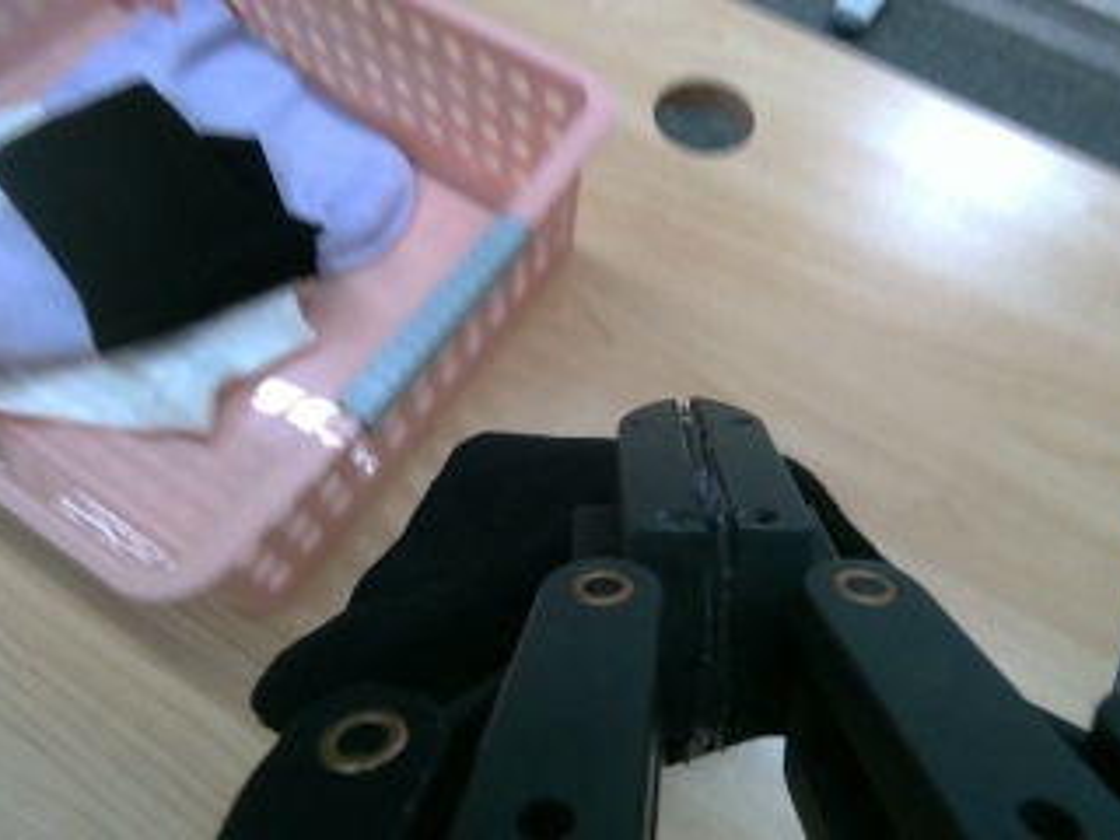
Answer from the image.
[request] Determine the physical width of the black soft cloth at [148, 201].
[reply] 8.9 centimetres
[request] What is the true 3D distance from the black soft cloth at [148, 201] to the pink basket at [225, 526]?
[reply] 17.6 centimetres
